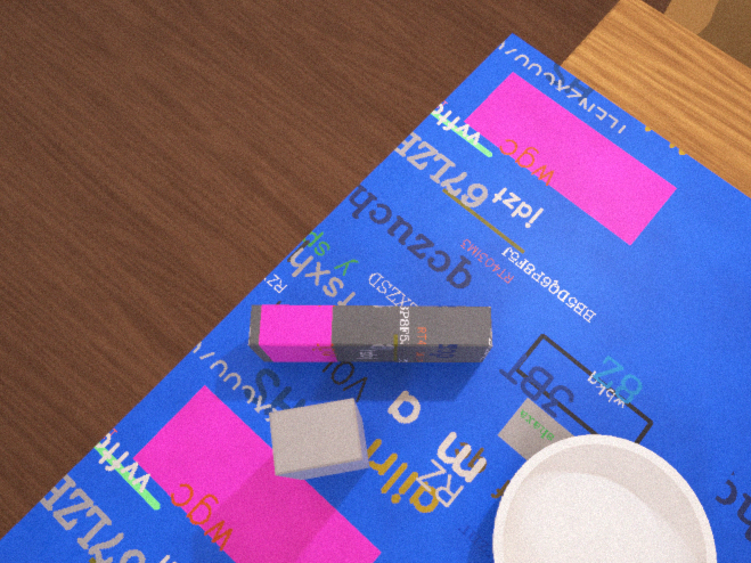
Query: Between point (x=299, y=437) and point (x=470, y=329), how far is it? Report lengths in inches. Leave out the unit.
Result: 3.6
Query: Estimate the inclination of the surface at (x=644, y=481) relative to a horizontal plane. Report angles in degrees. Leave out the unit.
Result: 48
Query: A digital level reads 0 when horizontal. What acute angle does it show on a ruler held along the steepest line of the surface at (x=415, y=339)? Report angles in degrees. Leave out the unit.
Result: 3
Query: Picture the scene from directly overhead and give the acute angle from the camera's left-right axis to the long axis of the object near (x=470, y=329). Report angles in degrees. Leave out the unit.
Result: 1
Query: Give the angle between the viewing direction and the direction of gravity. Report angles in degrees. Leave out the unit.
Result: 19
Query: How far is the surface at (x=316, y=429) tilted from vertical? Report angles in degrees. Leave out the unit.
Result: 90
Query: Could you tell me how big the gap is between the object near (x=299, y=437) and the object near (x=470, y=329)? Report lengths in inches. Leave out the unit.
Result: 1.1
